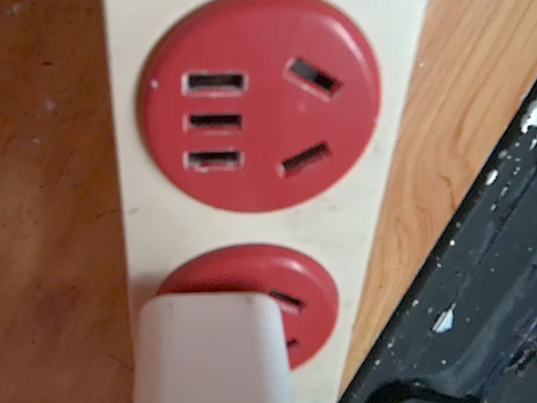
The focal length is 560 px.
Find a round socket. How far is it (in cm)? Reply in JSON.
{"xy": [259, 84], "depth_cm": 7.7}
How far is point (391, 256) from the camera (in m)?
0.19
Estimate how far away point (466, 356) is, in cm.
22.6
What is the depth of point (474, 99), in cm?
17.5
